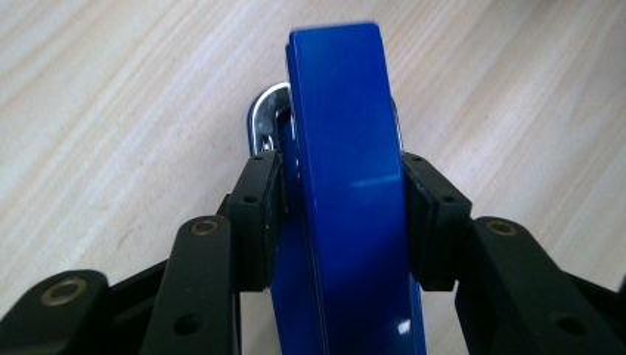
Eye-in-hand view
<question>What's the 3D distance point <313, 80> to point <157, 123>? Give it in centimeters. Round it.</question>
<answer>8</answer>
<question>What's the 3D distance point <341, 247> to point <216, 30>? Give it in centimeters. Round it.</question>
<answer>11</answer>
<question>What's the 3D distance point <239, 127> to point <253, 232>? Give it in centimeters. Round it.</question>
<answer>7</answer>
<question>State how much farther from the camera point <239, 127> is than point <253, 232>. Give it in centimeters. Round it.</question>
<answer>6</answer>
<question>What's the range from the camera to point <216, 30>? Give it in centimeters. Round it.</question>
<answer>13</answer>
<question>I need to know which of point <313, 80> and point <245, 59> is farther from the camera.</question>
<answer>point <245, 59></answer>
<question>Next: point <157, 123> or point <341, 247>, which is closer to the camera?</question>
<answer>point <341, 247></answer>
